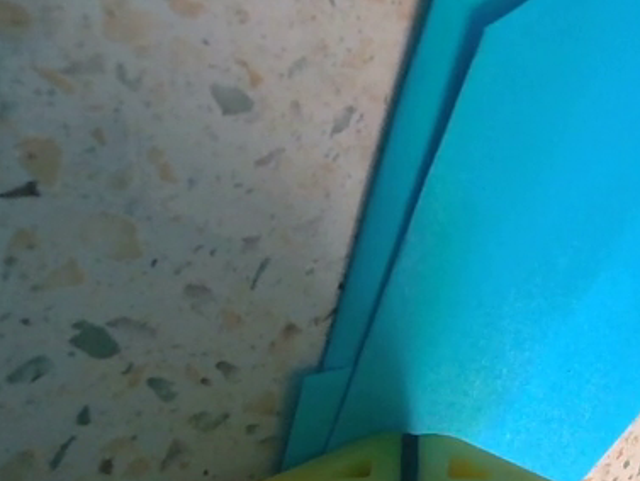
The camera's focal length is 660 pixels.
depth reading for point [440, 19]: 7 centimeters
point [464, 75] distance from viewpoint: 8 centimeters
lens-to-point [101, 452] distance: 7 centimeters
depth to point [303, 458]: 8 centimeters
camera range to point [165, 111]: 6 centimeters
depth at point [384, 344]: 8 centimeters
